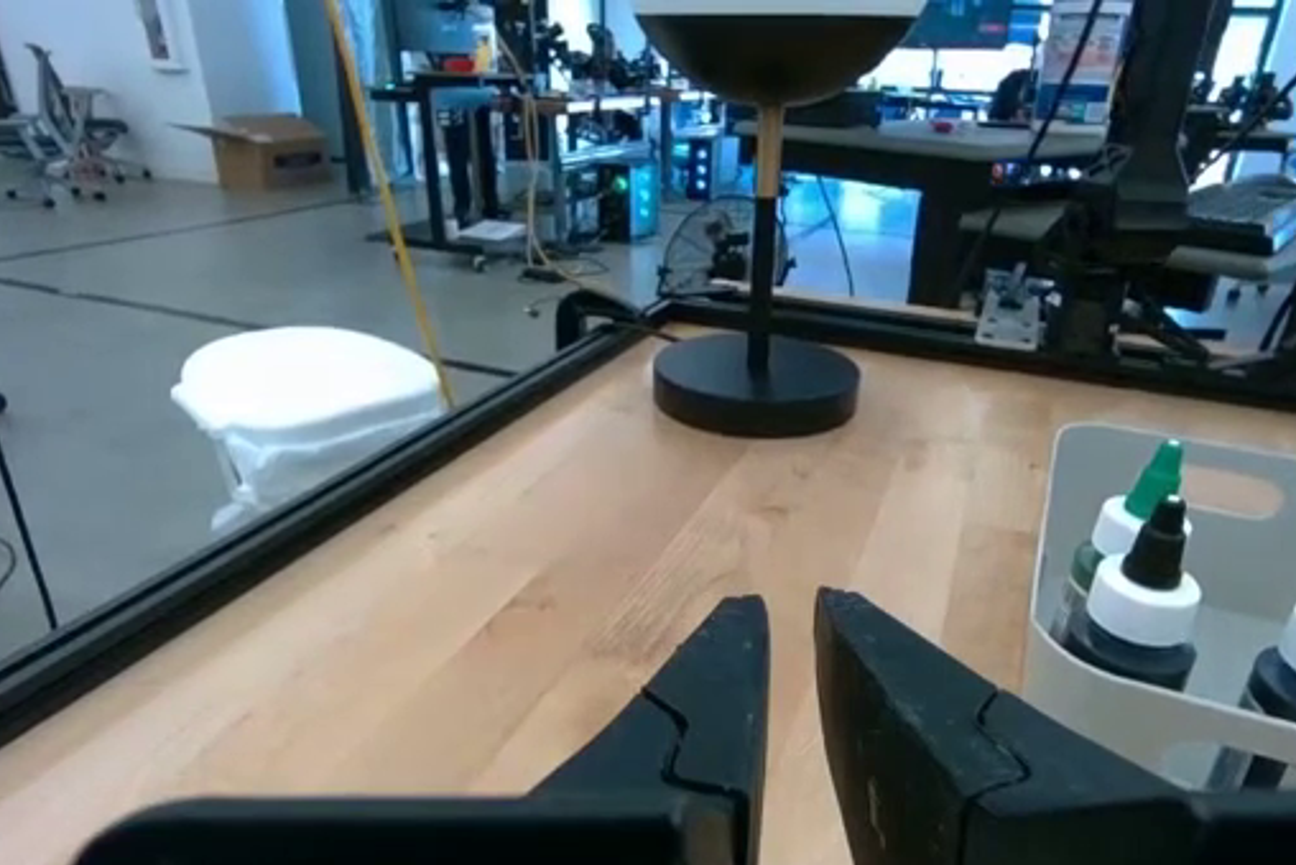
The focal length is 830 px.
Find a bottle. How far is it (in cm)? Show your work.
Position in the image: (1128, 636)
Edges: (1117, 673), (1185, 536)
Apparent span = √((1185 − 1117)² + (673 − 536)²) = 153 px
Actual span ≈ 4.3 cm
Distance = focal length × actual span / apparent span = 830 × 4.3 / 153 = 23.3 cm
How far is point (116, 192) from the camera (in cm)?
530.9
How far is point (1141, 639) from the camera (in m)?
0.231
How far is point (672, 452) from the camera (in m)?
0.543
